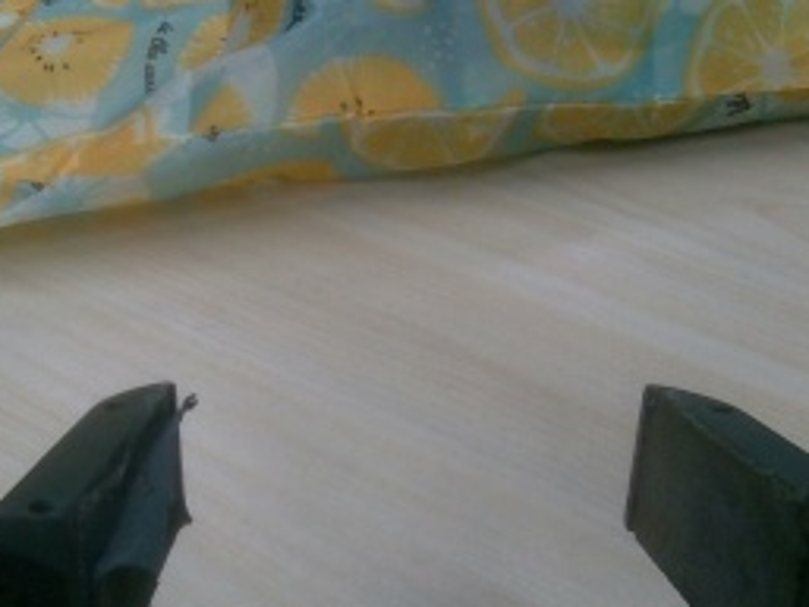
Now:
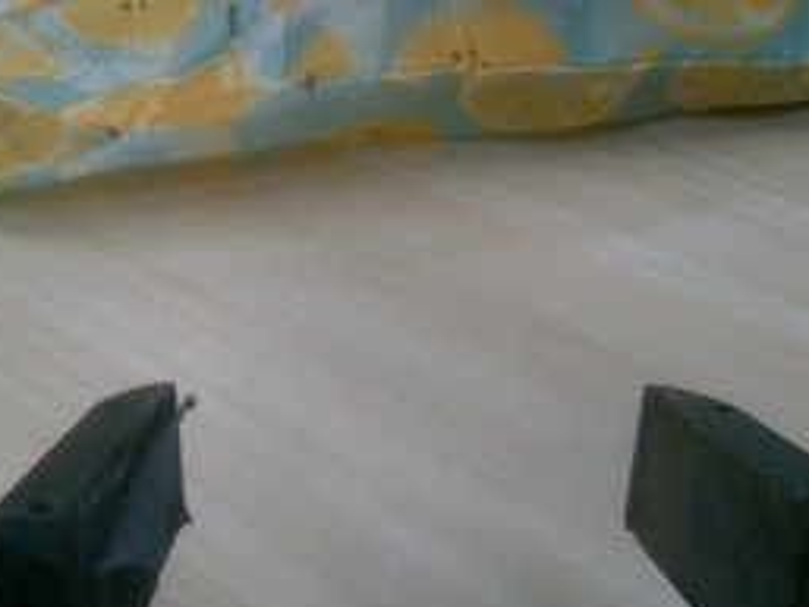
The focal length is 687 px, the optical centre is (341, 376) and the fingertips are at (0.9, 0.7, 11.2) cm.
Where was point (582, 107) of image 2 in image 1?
[463, 147]
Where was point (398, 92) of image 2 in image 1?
[294, 140]
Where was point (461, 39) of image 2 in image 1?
[347, 91]
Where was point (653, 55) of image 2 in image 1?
[520, 100]
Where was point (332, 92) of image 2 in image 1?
[233, 142]
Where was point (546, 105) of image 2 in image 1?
[430, 146]
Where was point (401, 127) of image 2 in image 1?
[303, 170]
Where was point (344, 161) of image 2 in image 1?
[254, 203]
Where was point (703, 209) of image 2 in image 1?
[579, 235]
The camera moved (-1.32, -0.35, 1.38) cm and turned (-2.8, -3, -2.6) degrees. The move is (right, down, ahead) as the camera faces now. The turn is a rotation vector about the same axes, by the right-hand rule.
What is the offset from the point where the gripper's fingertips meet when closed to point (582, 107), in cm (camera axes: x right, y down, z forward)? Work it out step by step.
Same point in image 1: (463, 147)
Lens distortion: small
Without the rotation = (463, 147) rotated by (2.8, 3, 2.6) degrees = (514, 113)
Shift in x = 514 - 582 = -68 px
Pixels from centre = 514 - 341 = 173 px
Depth = (focal length * move right - pixels from centre * move ahead) / shift = (687 * (-1.32) - 173 * 1.38) / (-68) = (-906.84 - 238.74) / (-68) = -1145.58 / (-68) = 16.8 cm
Right of the camera = (x - centre x) * depth / focal length = (582 - 341) * 16.8 / 687 = 5.9 cm
Down from the camera = (y - centre y) * depth / focal length = (107 - 376) * 16.8 / 687 = -6.6 cm
From the fingertips = (right, down, depth) - fingertips = (5.9, -6.6, 16.8) - (0.9, 0.7, 11.2) = (5.0, -7.3, 5.6) cm
If I closed now, would that point be between the fingertips? no
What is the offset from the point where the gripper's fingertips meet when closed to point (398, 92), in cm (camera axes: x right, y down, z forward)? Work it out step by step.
Same point in image 1: (294, 140)
Lens distortion: small
Without the rotation = (294, 140) rotated by (2.8, 3, 2.6) degrees = (341, 101)
Shift in x = 341 - 398 = -57 px
Pixels from centre = 341 - 341 = 0 px
Depth = (focal length * move right - pixels from centre * move ahead) / shift = (687 * (-1.32) - 0 * 1.38) / (-57) = (-906.84 - 0) / (-57) = -906.84 / (-57) = 15.9 cm
Right of the camera = (x - centre x) * depth / focal length = (398 - 341) * 15.9 / 687 = 1.3 cm
Down from the camera = (y - centre y) * depth / focal length = (92 - 376) * 15.9 / 687 = -6.6 cm
From the fingertips = (right, down, depth) - fingertips = (1.3, -6.6, 15.9) - (0.9, 0.7, 11.2) = (0.4, -7.3, 4.7) cm
If I closed now, would that point be between the fingertips? no
